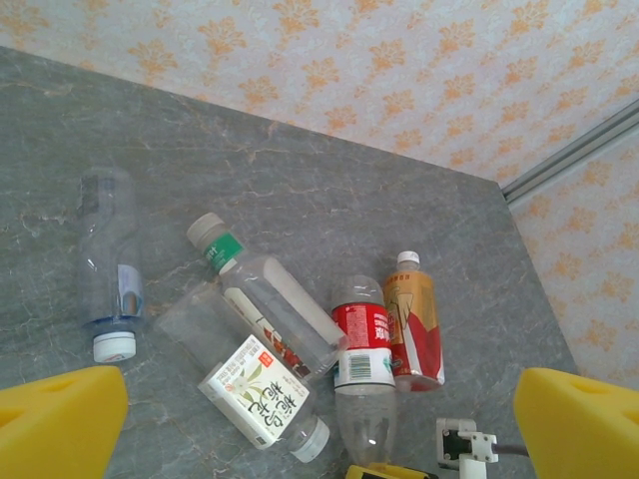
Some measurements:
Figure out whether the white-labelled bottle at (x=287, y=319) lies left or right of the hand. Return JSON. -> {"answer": "left"}
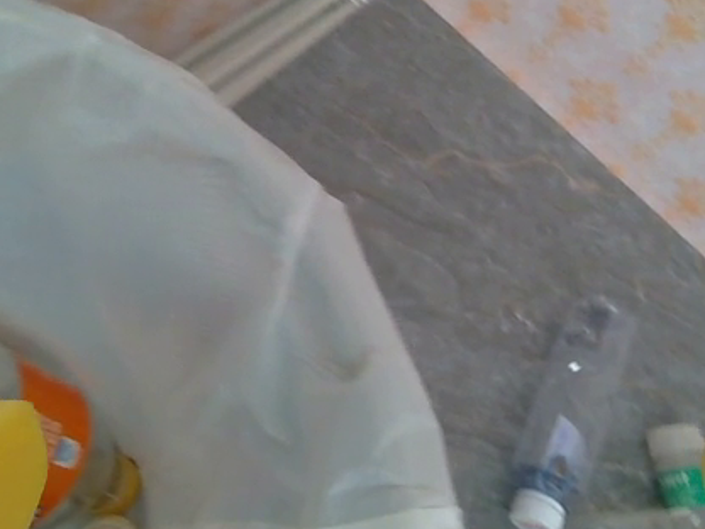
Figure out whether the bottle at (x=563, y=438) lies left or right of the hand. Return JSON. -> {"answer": "right"}
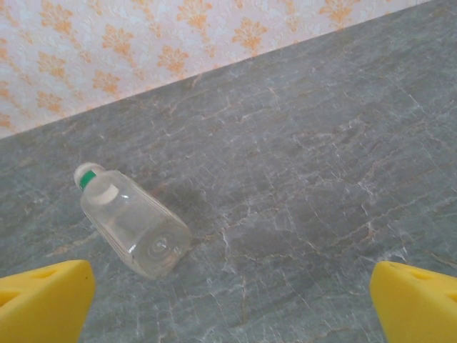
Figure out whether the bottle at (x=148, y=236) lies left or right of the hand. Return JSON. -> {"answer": "left"}
